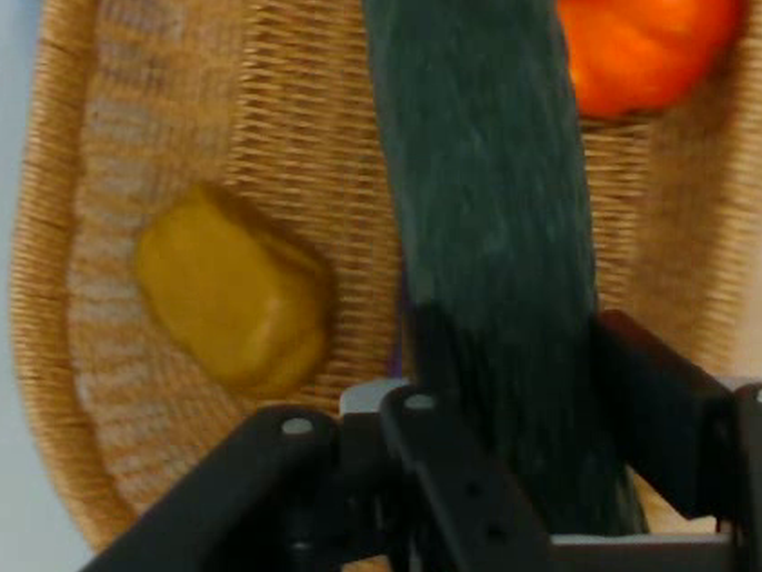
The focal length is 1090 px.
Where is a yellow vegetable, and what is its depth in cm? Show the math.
Position in the image: (241, 295)
Edge pixels: (160, 216), (319, 367)
Size in the image = √((319 - 160)² + (367 - 216)²) = 219 px
Physical size ≈ 8.2 cm
Distance = focal length · physical size / size in the image = 1090 · 8.2 / 219 = 40.8 cm
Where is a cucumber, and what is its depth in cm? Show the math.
Position in the image: (466, 44)
Edge pixels: (392, 185), (581, 155)
Size in the image = √((581 - 392)² + (185 - 155)²) = 191 px
Physical size ≈ 3.4 cm
Distance = focal length · physical size / size in the image = 1090 · 3.4 / 191 = 19.4 cm
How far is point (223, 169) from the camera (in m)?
0.453
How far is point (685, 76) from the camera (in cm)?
32.7
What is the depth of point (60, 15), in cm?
41.3
